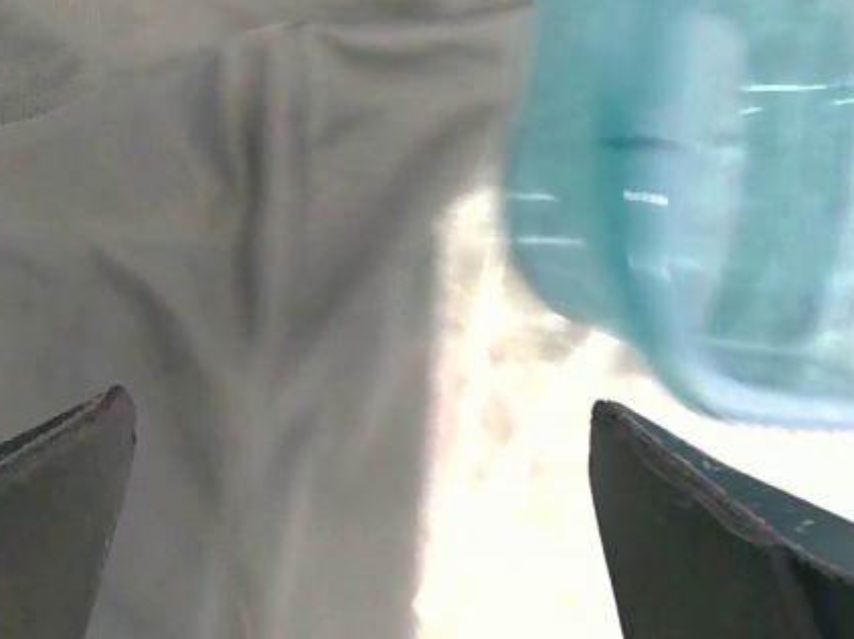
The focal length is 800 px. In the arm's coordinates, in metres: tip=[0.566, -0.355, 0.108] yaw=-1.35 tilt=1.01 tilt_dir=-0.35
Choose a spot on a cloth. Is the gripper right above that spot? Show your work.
Cloth: pixel (75, 148)
Going straight down, the gripper lands at: (164, 363)
Offset right in the image ≈ -0.024 m
Offset up in the image ≈ 0.054 m
Image right, in the arm's axes = (cos(yaw), sin(yaw)) = (cos(-1.35), sin(-1.35)) = (0.219, -0.976)
Image up, in the arm's axes = (-sin(yaw), cos(yaw)) = (0.976, 0.219)
Move = offset right · image right + offset up · image up = -0.024 · (0.219, -0.976) + 0.054 · (0.976, 0.219) = (0.047, 0.035) m
New position = tip + move = (0.566, -0.355) + (0.047, 0.035) = (0.613, -0.320) m
Distance to move = √(0.047² + 0.035²) = 0.059 m
Lined up (within 0.02 m)? 0.059 ≥ 0.02, so no
